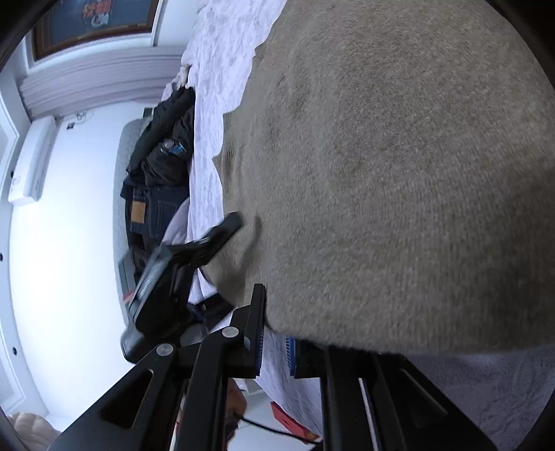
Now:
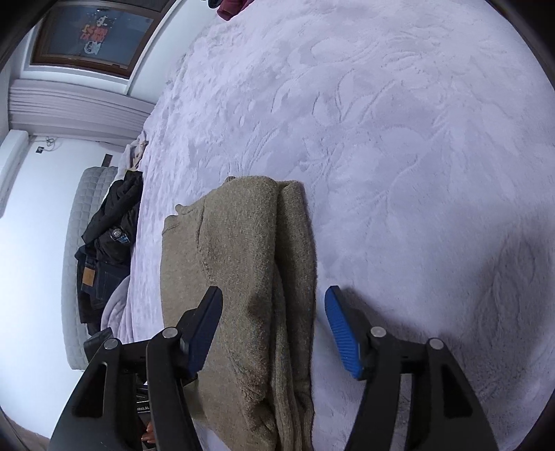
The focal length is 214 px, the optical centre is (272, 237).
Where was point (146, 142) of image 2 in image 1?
[189, 65]
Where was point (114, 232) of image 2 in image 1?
[166, 144]
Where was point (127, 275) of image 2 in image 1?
[186, 197]
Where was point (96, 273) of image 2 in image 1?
[148, 206]
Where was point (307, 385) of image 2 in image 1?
out of view
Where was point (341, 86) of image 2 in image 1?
out of view
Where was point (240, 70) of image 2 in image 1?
out of view
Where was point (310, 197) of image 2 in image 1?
out of view
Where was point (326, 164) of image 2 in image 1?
out of view
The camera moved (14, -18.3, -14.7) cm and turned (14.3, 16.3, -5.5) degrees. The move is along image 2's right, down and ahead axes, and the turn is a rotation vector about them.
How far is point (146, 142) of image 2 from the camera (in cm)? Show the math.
Match in image 1: (189, 65)
Lens distortion: too large to triangulate
Estimated depth ~ 94.9 cm
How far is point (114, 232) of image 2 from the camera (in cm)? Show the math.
Match in image 1: (166, 144)
Lens distortion: too large to triangulate
Estimated depth ~ 67.7 cm
